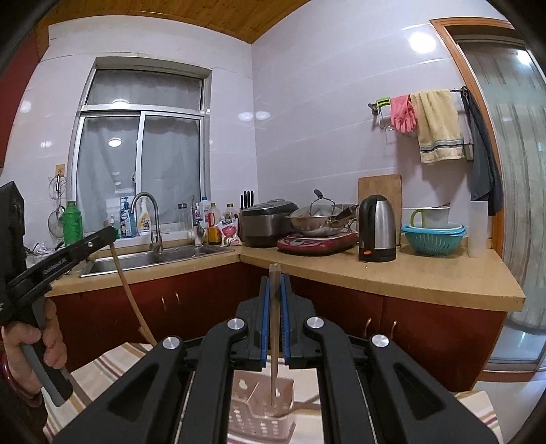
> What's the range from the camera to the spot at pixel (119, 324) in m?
0.62 m
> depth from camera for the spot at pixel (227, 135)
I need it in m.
1.58 m
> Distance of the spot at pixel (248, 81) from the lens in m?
1.68 m
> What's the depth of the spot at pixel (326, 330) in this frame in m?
0.07 m
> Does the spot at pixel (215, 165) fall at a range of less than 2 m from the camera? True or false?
True
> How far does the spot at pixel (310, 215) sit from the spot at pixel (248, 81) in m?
1.66 m
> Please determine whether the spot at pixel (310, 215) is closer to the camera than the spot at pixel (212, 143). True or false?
True
